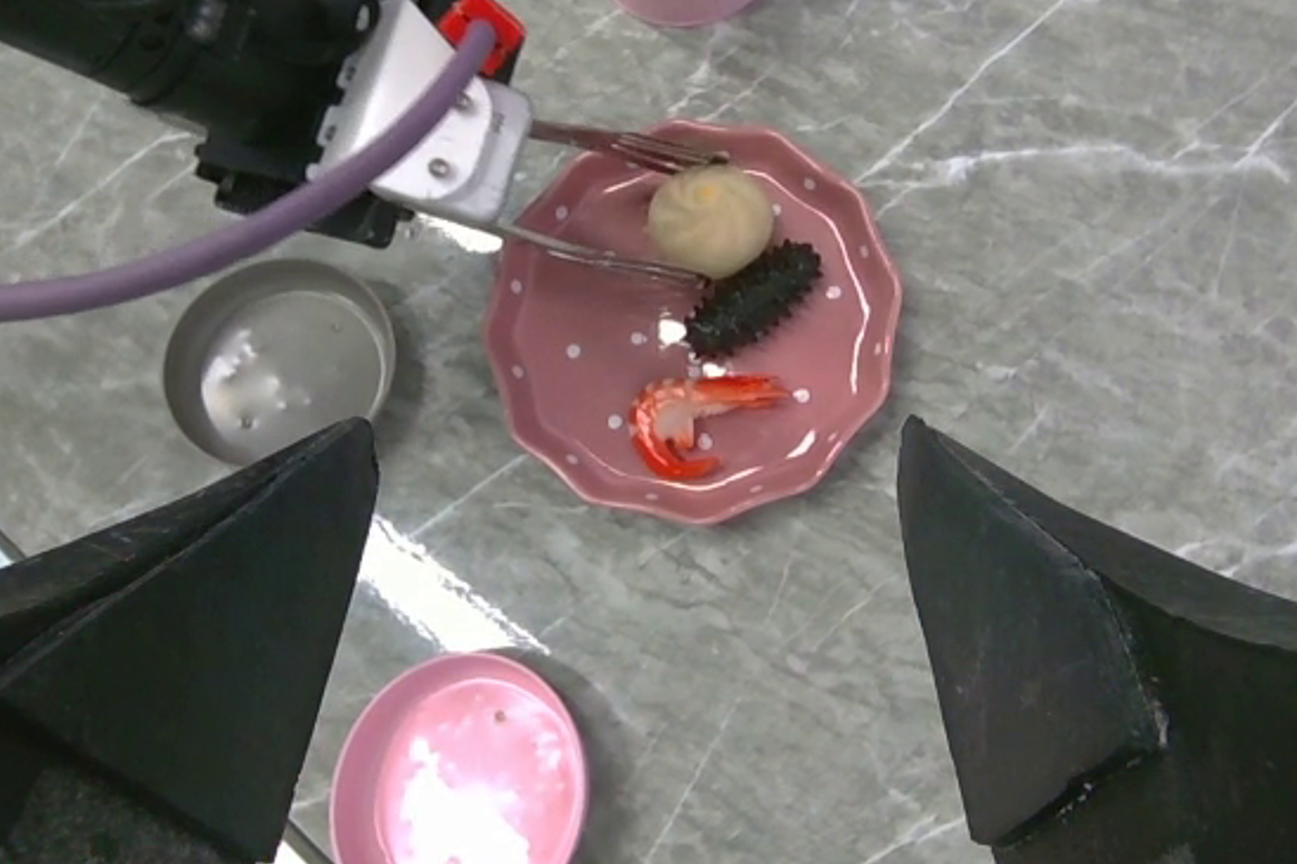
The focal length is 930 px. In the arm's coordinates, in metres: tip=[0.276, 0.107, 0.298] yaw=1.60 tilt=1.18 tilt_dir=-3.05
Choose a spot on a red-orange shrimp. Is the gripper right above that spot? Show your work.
Red-orange shrimp: pixel (663, 415)
Spot straight below the gripper: (767, 554)
Error right in the image: about -0.044 m
Error up in the image: about 0.061 m
Image right, in the arm's axes = (cos(yaw), sin(yaw)) = (cos(1.60), sin(1.60)) = (-0.029, 1.000)
Image up, in the arm's axes = (-sin(yaw), cos(yaw)) = (-1.000, -0.029)
Move = error right * image right + error up * image up = -0.044 * (-0.029, 1.000) + 0.061 * (-1.000, -0.029) = (-0.060, -0.046) m
Target = tip + move = (0.276, 0.107) + (-0.060, -0.046) = (0.216, 0.061) m
Length of the move = sqrt((-0.060)^2 + (-0.046)^2) = 0.076 m
Lined up (within 0.02 m)? 0.076 >= 0.02, so no
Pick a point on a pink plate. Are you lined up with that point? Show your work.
Pink plate: pixel (460, 789)
Spot straight below the gripper: (767, 554)
Error right in the image: about -0.137 m
Error up in the image: about -0.101 m
Image right, in the arm's axes = (cos(yaw), sin(yaw)) = (cos(1.60), sin(1.60)) = (-0.029, 1.000)
Image up, in the arm's axes = (-sin(yaw), cos(yaw)) = (-1.000, -0.029)
Move = error right * image right + error up * image up = -0.137 * (-0.029, 1.000) + (-0.101) * (-1.000, -0.029) = (0.105, -0.134) m
Target = tip + move = (0.276, 0.107) + (0.105, -0.134) = (0.381, -0.027) m
Length of the move = sqrt(0.105^2 + (-0.134)^2) = 0.170 m
Lined up (within 0.02 m)? 0.170 >= 0.02, so no
